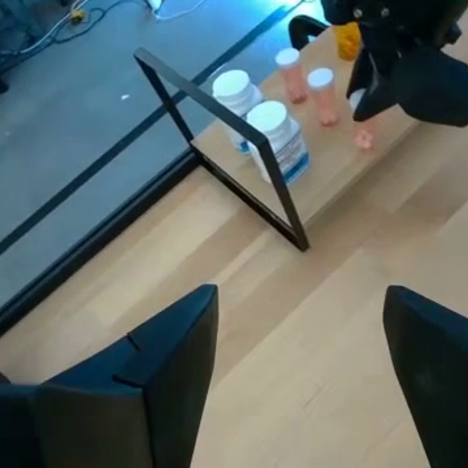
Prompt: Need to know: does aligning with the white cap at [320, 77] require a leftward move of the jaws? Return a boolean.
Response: False

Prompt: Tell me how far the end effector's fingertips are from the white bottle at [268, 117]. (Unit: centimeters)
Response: 31 cm from the fingertips.

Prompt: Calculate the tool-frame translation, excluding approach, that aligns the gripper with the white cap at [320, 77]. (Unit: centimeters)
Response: Move 5 cm right and 6 cm up.

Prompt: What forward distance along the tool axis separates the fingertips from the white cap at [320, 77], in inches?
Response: Estimated 14 in.

